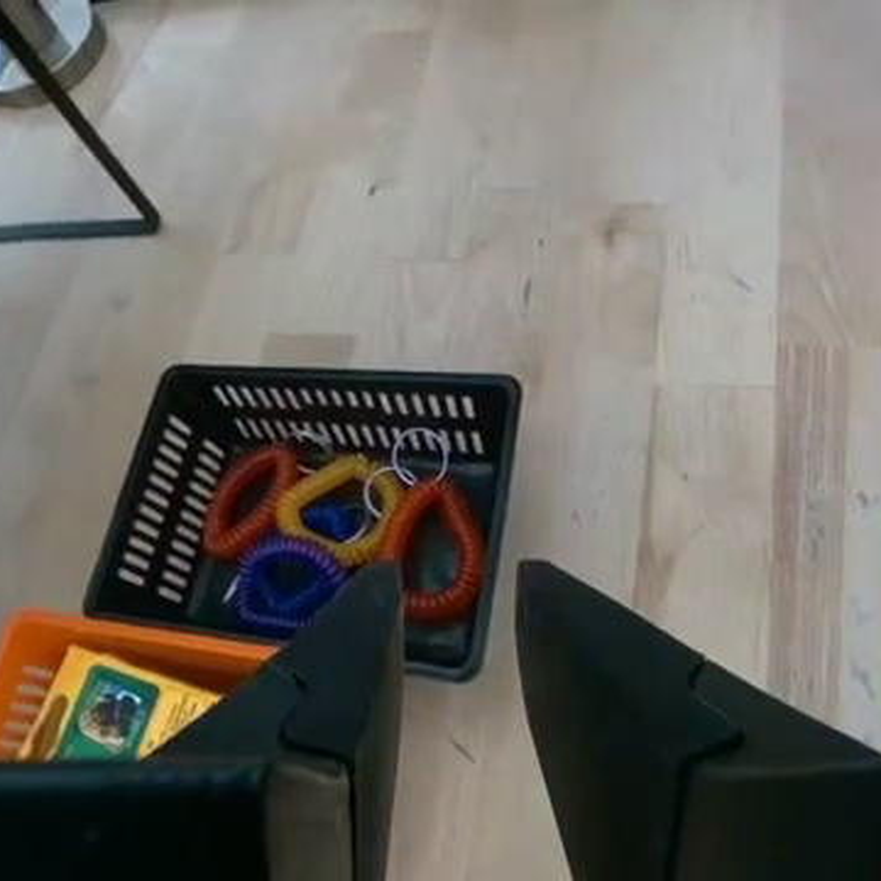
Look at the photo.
| planar fingertip move to the purple coil | left 5.4 centimetres, down 11.6 centimetres |
| approach-axis distance from the fingertips to the orange tray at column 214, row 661 | 14.2 centimetres |
| sideways alignment to the orange tray | left 7.0 centimetres |
| vertical fingertip jog to the orange tray in wrist frame | down 11.2 centimetres |
